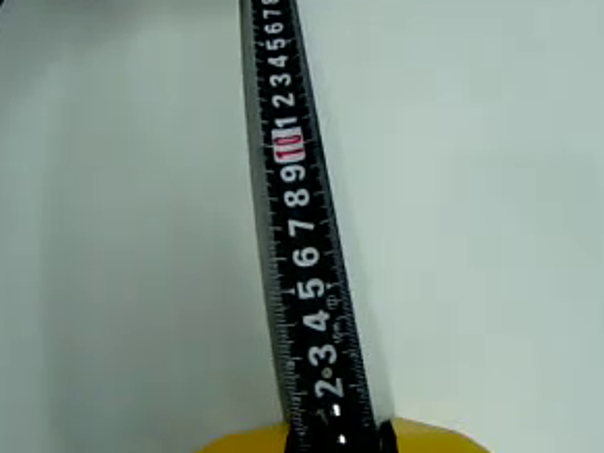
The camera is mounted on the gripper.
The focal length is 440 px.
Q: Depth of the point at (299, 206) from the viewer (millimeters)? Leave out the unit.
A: 137
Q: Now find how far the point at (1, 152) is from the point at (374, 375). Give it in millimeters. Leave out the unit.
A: 204
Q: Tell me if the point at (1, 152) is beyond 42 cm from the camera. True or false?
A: false
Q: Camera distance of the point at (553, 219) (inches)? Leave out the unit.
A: 5.7
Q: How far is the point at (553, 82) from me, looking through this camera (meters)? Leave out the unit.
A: 0.165
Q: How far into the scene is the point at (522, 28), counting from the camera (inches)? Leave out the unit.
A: 7.0
